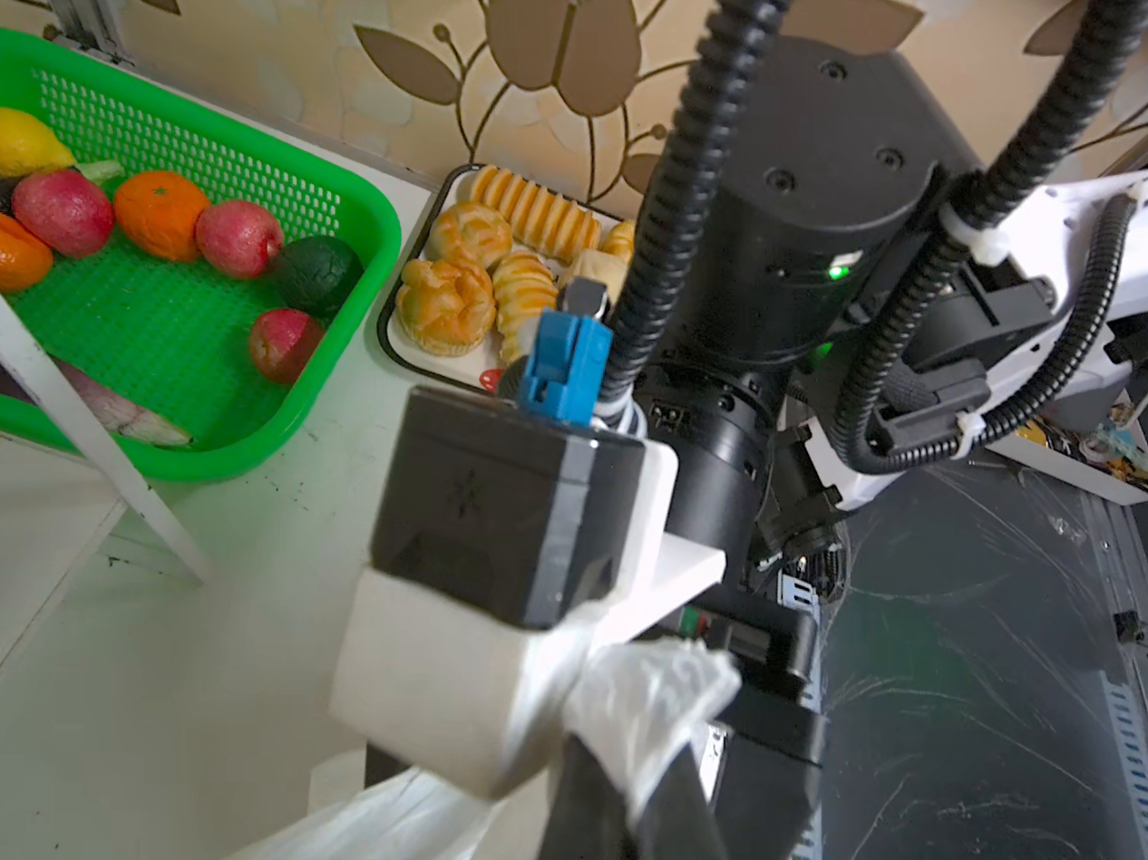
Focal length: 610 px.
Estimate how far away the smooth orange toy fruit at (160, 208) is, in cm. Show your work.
True size ≈ 6.3 cm
Edges: (152, 254), (167, 172)
Size in pixels = √((167 − 152)² + (254 − 172)²) = 83 px
Depth = focal length × true size ÷ size in pixels = 610 × 6.3 ÷ 83 = 46.3 cm
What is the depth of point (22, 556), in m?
0.27
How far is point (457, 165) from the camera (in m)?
0.71
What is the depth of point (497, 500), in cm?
7.6
